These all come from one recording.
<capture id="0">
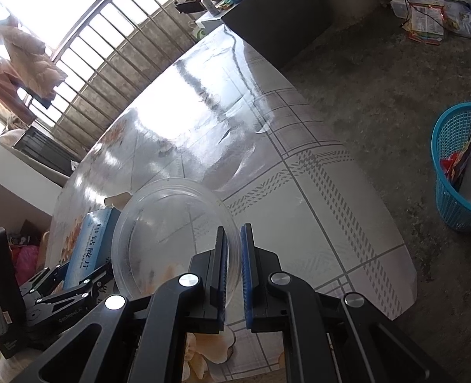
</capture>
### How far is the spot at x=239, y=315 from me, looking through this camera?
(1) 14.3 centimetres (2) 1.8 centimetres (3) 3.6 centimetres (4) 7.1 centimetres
1

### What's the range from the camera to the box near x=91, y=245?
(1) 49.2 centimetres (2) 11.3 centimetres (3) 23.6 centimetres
3

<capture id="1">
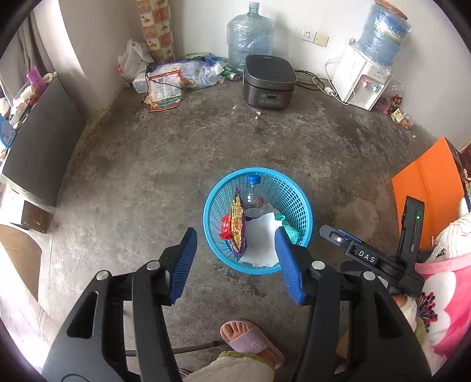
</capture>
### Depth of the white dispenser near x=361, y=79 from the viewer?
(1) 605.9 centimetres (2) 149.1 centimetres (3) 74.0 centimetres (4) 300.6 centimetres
3

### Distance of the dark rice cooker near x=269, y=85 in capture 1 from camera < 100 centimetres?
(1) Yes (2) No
1

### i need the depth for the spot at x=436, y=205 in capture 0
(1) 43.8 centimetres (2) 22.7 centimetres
1

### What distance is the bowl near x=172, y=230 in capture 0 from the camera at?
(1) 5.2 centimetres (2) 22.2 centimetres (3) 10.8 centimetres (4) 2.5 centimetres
2

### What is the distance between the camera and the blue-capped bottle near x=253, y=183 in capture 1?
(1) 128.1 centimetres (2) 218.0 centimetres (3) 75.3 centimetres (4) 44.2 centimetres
4

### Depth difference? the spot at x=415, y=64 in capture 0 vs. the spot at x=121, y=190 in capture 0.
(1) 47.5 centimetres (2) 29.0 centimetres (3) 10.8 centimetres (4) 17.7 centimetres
2

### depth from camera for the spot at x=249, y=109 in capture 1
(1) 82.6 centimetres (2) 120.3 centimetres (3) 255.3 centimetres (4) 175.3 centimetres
1

